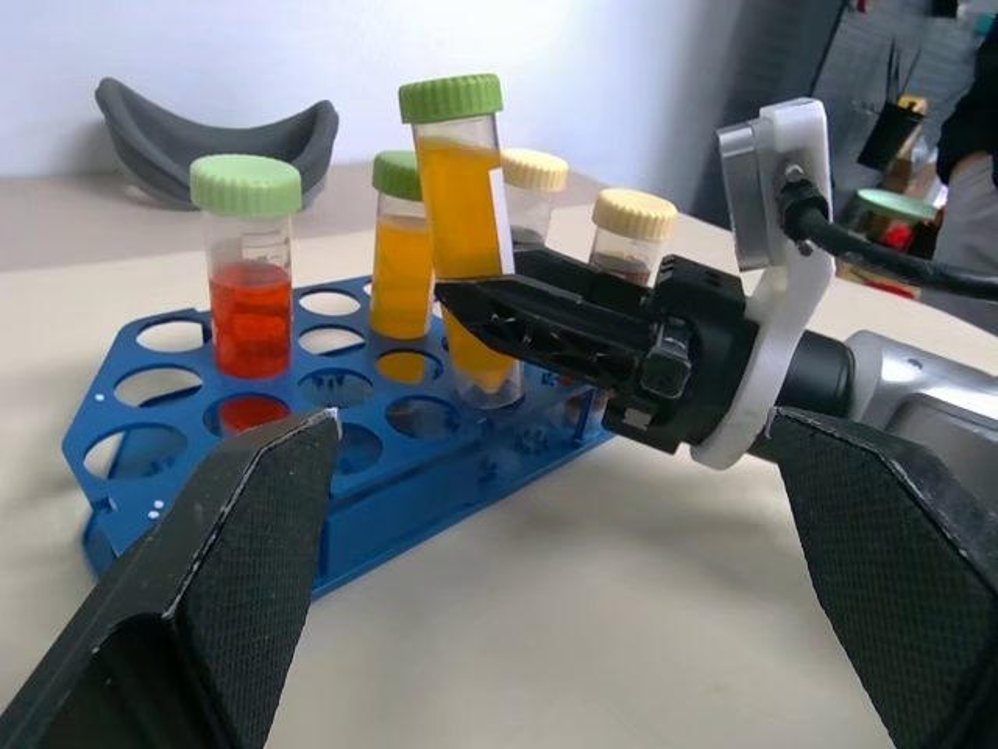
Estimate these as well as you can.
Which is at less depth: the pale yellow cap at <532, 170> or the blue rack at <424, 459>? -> The blue rack is in front.
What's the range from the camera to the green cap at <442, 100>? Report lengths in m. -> The green cap at <442, 100> sits about 0.190 m away.
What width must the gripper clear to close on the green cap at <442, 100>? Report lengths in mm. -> Close to 12 mm.
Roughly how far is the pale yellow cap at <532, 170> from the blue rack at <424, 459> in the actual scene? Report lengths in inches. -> Somewhere around 5.8 in.
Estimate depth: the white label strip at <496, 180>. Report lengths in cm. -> Roughly 20.6 cm from the viewpoint.
